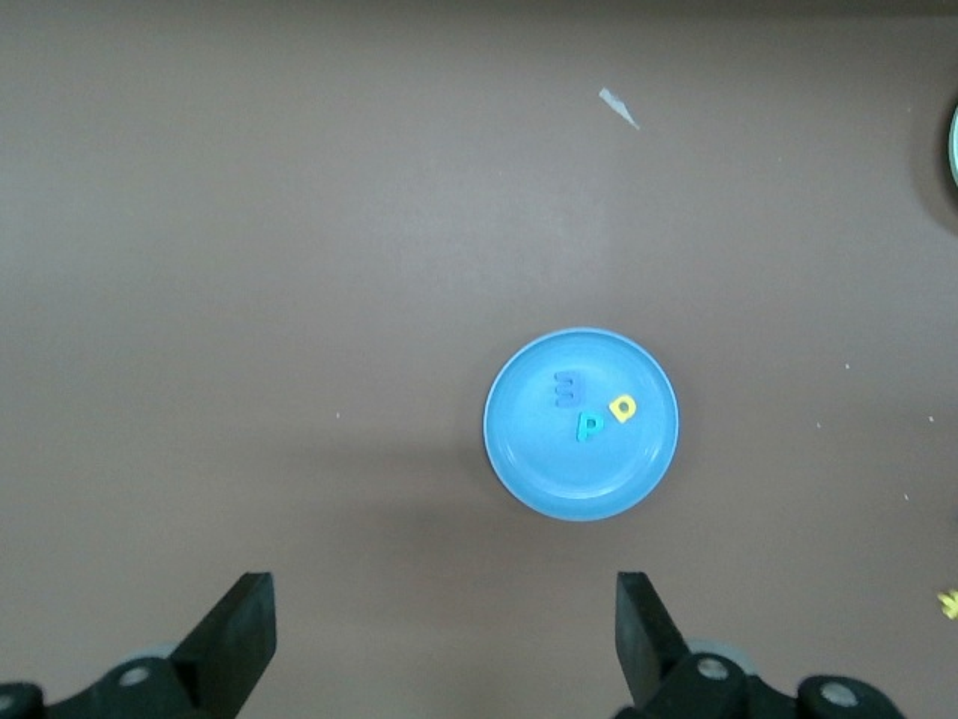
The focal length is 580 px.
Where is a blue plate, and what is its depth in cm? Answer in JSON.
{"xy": [580, 426], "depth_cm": 60.3}
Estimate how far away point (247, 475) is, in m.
0.617
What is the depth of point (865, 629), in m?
0.627
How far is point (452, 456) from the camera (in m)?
0.614
